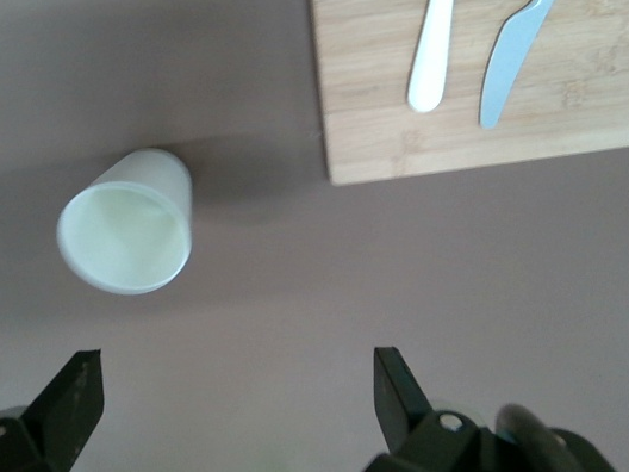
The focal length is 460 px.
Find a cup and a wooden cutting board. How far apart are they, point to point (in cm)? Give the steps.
Cup: pixel (124, 233), depth ~ 32.2 cm
Wooden cutting board: pixel (577, 101), depth ~ 31.1 cm
Gap in the image plane ~ 32.3 cm
Depth gap = 32.2 - 31.1 = 1.1 cm
Distance = sqrt(gap in the image plane**2 + depth gap**2) = sqrt(32.3**2 + 1.1**2) = 32.3 cm
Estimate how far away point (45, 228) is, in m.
0.36
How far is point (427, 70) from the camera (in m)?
0.30
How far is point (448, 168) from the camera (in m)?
0.33
